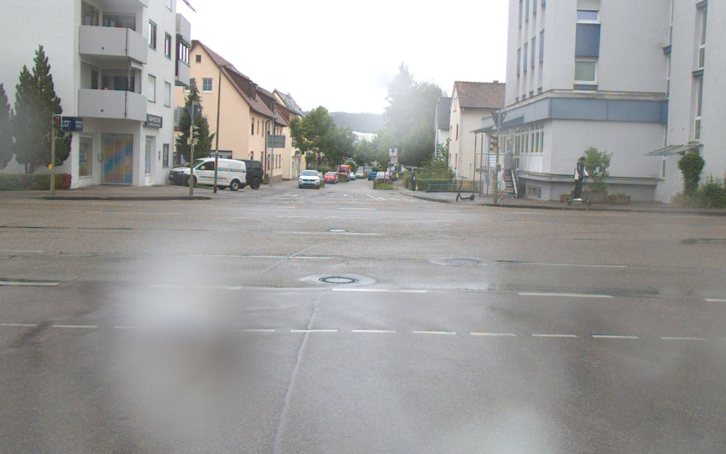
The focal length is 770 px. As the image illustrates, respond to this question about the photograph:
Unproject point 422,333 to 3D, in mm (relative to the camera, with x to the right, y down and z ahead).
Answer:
(677, 1163, 8915)

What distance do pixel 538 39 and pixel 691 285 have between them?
2926cm

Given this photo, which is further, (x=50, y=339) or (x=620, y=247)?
(x=620, y=247)

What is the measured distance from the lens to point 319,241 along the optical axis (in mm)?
18465

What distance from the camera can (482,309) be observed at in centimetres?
1062

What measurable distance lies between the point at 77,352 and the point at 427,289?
5.98m

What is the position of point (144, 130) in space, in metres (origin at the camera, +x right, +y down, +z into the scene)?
(-11.28, -4.75, 39.97)

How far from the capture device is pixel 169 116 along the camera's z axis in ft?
152

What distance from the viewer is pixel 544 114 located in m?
38.0

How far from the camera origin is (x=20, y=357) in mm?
7515

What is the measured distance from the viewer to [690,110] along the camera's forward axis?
109 feet

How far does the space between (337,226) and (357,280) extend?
871 centimetres

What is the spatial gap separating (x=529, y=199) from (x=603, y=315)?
87.2ft

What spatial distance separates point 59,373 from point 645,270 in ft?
37.3

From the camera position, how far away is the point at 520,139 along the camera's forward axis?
4574cm

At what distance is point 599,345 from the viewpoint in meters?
8.42

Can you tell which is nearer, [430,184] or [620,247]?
[620,247]

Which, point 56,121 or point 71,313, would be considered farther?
point 56,121

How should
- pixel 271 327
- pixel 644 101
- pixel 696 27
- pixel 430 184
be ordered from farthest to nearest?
pixel 430 184
pixel 644 101
pixel 696 27
pixel 271 327

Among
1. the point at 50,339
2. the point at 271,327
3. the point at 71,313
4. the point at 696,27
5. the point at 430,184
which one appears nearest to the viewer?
the point at 50,339

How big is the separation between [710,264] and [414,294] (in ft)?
24.8

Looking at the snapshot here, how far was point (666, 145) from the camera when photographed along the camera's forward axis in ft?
116

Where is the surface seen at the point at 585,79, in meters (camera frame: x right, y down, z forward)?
(10.78, -6.80, 37.16)
